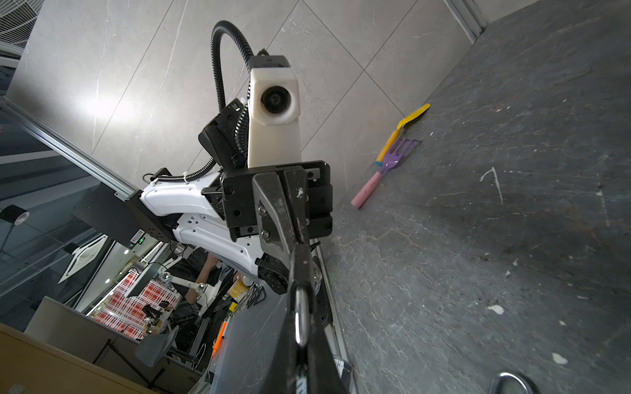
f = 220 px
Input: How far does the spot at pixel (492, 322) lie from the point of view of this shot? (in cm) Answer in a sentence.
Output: The range from the camera to the spot at pixel (492, 322) is 22.1cm.
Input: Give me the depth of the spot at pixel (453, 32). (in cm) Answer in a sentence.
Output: The estimated depth of the spot at pixel (453, 32) from the camera is 65.6cm.
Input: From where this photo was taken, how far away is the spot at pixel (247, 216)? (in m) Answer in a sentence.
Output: The camera sees the spot at pixel (247, 216) at a depth of 0.198m.
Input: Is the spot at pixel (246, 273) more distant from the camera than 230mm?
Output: Yes.
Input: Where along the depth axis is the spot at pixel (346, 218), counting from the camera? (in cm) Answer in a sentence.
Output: From where the picture was taken, the spot at pixel (346, 218) is about 59.6cm away.
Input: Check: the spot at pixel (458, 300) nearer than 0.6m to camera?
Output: Yes.
